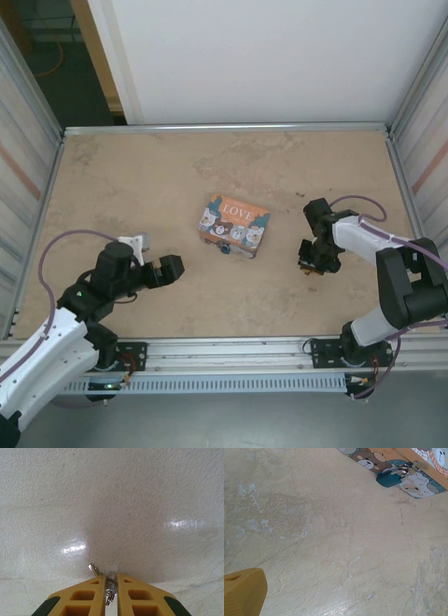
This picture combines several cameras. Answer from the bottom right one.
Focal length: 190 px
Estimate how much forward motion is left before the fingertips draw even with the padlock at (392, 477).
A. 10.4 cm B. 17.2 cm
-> B
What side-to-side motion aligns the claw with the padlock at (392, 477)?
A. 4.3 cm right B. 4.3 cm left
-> A
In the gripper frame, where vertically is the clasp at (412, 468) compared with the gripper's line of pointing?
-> 0.8 cm up
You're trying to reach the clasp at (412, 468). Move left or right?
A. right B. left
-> A
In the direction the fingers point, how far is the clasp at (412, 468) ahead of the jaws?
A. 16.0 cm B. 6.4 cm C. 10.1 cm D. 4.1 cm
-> A
